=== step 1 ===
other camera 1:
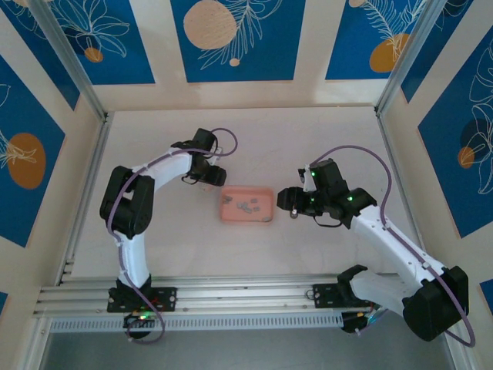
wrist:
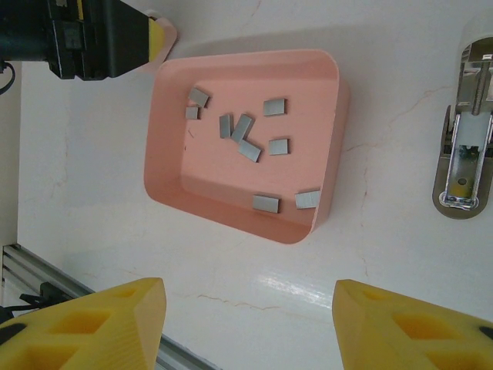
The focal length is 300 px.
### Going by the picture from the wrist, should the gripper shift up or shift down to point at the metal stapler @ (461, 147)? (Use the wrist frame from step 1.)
up

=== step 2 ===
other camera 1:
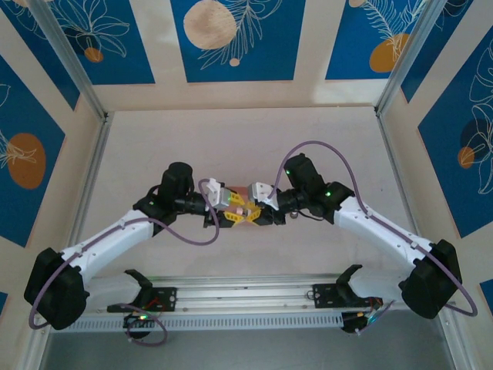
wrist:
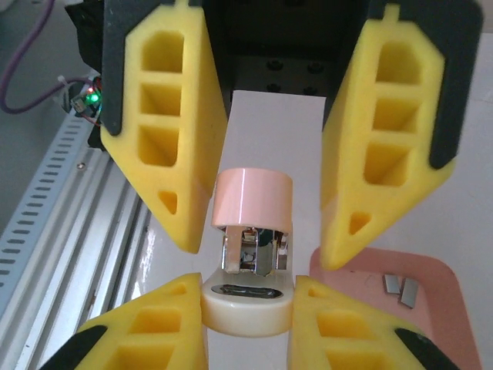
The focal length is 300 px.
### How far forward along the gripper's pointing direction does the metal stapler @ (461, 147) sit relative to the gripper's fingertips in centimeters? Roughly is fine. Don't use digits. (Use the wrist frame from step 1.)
nine centimetres

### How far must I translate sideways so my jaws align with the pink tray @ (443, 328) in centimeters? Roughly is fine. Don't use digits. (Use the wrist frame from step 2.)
seventeen centimetres right

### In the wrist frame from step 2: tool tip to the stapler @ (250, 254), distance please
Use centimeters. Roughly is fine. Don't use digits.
two centimetres

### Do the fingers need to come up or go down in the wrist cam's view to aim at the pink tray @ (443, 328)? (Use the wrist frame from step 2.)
down

